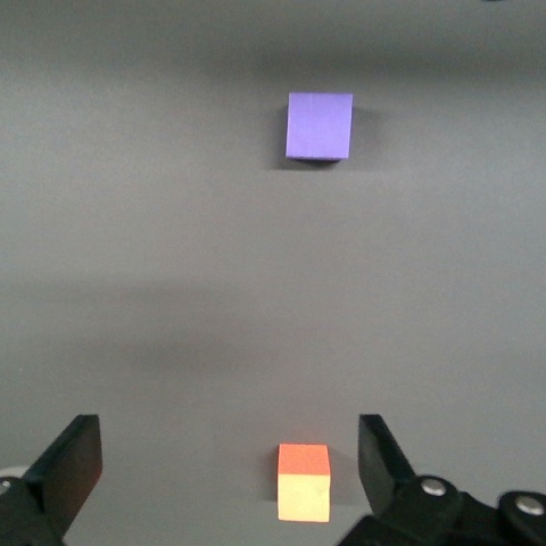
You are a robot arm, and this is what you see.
**I'm curious how wide the purple block at pixel (321, 126) is. (Unit: millimeters)**
61mm

**Range to the purple block at pixel (321, 126)? (Unit: millimeters)**
425mm

**In this picture, how far from the camera is the orange block at pixel (304, 484)? (Unit: millimeters)**
506mm

